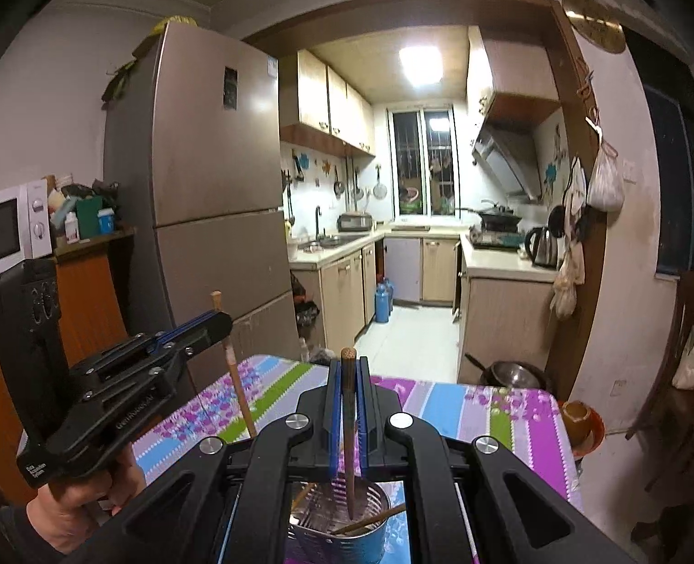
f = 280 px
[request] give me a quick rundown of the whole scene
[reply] A home kitchen seen across a table with a colorful striped floral cloth, with a tall fridge on the left and counters, cabinets and a window at the back. Black gripper jaws are in the foreground over a small basket with sticks in it. A hand at the left holds a second black gripper-like device.
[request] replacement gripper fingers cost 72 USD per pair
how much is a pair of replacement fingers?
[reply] A pair costs 72 USD.
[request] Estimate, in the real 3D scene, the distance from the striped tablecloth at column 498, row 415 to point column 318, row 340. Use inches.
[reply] 53.1
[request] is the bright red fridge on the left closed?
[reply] It's closed, but it's grey-brown, not red.
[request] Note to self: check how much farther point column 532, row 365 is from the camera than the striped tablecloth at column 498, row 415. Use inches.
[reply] 30.7
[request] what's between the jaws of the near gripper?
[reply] a wooden stick, upright
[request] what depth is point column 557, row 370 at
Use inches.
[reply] 42.4
